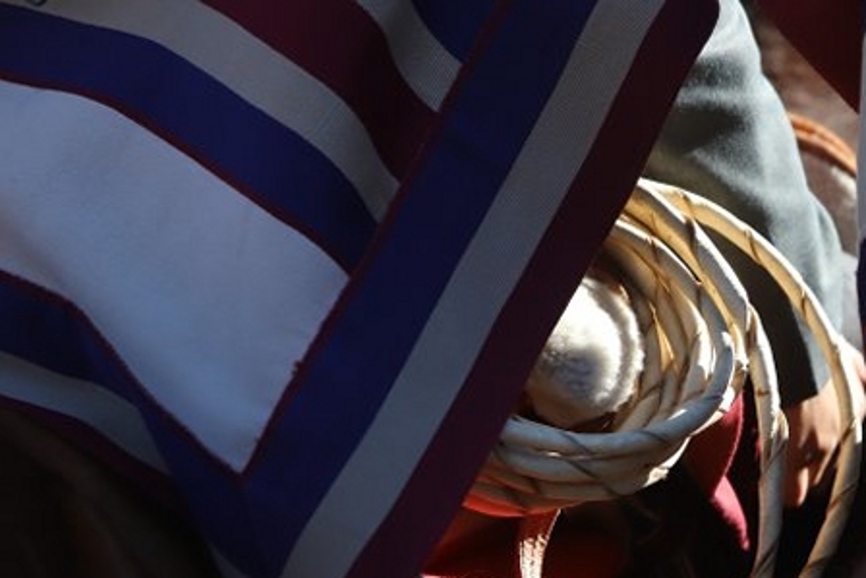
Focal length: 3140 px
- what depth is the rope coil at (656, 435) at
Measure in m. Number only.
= 2.05
